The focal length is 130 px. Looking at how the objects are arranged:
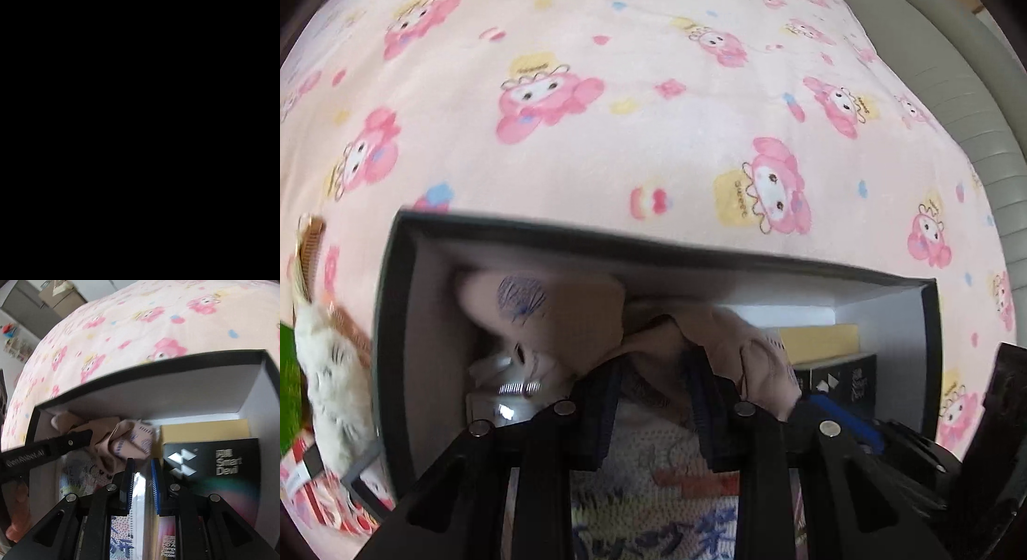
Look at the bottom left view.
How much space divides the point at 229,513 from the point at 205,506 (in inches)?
0.67

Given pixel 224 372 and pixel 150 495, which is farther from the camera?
pixel 150 495

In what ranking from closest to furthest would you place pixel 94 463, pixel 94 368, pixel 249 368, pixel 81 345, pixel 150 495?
pixel 249 368, pixel 150 495, pixel 94 463, pixel 94 368, pixel 81 345

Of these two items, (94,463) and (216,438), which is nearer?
(216,438)

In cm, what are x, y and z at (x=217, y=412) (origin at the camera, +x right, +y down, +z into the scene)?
(9.4, -1.1, 14.2)

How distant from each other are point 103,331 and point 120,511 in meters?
0.41

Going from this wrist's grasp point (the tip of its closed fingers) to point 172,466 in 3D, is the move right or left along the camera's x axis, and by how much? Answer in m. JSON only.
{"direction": "right", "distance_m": 0.026}

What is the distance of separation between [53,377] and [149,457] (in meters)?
0.40

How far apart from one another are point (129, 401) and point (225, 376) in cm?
9.6

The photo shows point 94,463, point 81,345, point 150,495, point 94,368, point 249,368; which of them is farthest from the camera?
point 81,345

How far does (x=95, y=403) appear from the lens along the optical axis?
0.14 meters

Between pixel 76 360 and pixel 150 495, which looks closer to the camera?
pixel 150 495

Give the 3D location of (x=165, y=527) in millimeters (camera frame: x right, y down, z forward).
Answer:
(24, 103, 95)

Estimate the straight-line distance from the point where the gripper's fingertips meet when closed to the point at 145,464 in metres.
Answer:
0.006

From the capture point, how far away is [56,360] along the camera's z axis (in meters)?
0.36

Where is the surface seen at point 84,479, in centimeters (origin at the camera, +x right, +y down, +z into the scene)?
(-7.5, 7.8, 15.4)

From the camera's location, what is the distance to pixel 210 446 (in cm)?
10.8

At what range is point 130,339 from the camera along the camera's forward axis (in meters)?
0.25

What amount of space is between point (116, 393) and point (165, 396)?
0.158 feet

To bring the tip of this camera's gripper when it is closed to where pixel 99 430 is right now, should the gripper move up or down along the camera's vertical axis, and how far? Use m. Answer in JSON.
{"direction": "up", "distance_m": 0.030}

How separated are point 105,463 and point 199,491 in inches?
4.22

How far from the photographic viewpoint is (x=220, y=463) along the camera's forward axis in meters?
0.10

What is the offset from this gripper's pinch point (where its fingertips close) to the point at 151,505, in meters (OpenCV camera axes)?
(0.007, 0.045, -0.010)

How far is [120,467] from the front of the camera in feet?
0.47

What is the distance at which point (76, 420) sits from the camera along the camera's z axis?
174mm

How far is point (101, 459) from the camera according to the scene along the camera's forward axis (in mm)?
150

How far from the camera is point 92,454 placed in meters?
0.16
